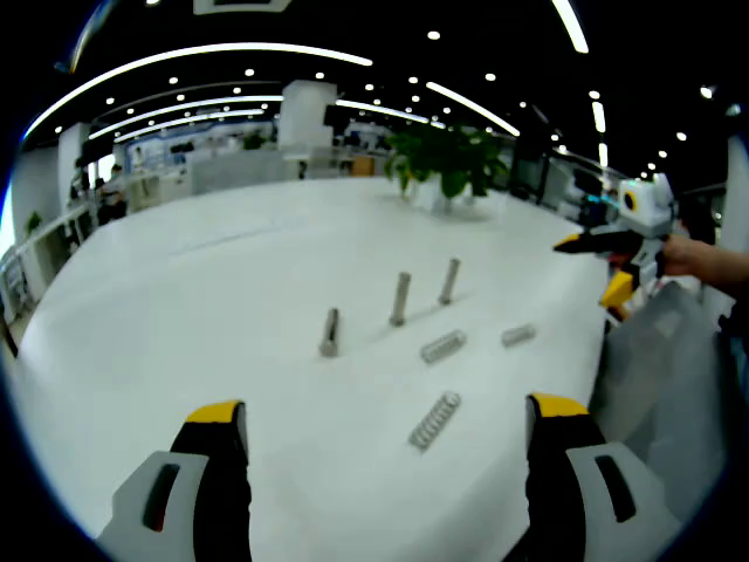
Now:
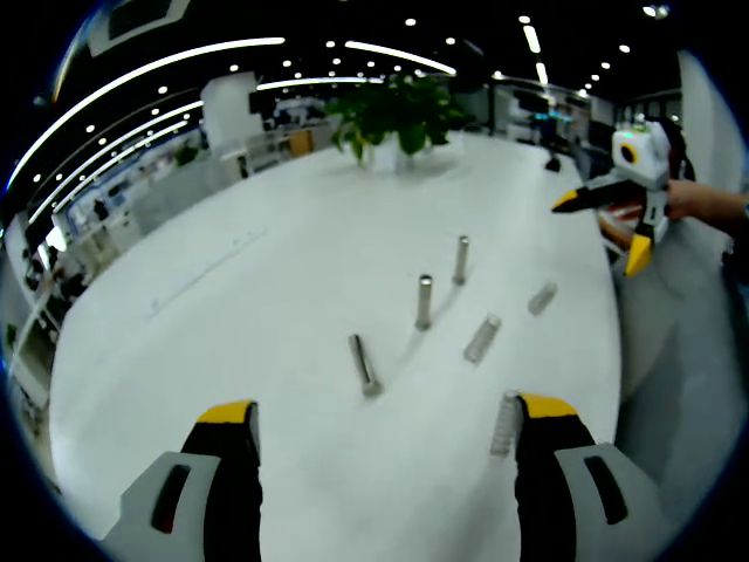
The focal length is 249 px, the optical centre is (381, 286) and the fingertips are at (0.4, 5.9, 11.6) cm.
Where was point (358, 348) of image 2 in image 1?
[333, 317]
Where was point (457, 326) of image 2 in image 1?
[425, 331]
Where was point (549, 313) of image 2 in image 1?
[520, 349]
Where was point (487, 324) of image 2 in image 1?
[452, 336]
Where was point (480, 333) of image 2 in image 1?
[442, 340]
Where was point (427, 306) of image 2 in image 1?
[403, 303]
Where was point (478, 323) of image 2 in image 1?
[443, 333]
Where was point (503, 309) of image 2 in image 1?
[474, 331]
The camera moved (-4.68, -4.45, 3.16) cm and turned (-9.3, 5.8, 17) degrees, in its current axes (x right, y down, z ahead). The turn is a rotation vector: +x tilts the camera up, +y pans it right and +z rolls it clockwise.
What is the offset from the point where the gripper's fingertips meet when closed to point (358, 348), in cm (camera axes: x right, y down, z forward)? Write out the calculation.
Match in image 1: (333, 317)
Lens distortion: small
Corrected for the turn = (333, 317) rotated by (9.3, -5.8, -17) degrees = (313, 294)
Parallax in y = 294 - 348 = -54 px
Pixels from centre = 294 - 286 = 8 px
Depth = (focal length · move down - pixels from centre · move ahead) / parallax = (249 · (-4.45) - 8 · 3.16) / (-54) = (-1108.05 - 25.28) / (-54) = -1133.33 / (-54) = 21.0 cm
Right of the camera ≈ -2.0 cm
Down from the camera ≈ 5.4 cm
Offset = (right, down, depth) - fingertips = (-2.0, 5.4, 21.0) - (0.4, 5.9, 11.6) = (-2.4, -0.5, 9.4) cm
Between the fingers? no
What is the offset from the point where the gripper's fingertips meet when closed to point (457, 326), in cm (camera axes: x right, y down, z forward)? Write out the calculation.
Match in image 1: (425, 331)
Lens distortion: small
Corrected for the turn = (425, 331) rotated by (9.3, -5.8, -17) degrees = (404, 280)
Parallax in x = 404 - 457 = -53 px
Pixels from centre = 404 - 381 = 23 px
Depth = (focal length · move right - pixels from centre · move ahead) / parallax = (249 · (-4.68) - 23 · 3.16) / (-53) = (-1165.32 - 72.68) / (-53) = -1238 / (-53) = 23.4 cm
Right of the camera ≈ 7.4 cm
Down from the camera ≈ 3.8 cm
Offset = (right, down, depth) - fingertips = (7.4, 3.8, 23.4) - (0.4, 5.9, 11.6) = (7.0, -2.1, 11.8) cm
Between the fingers? no
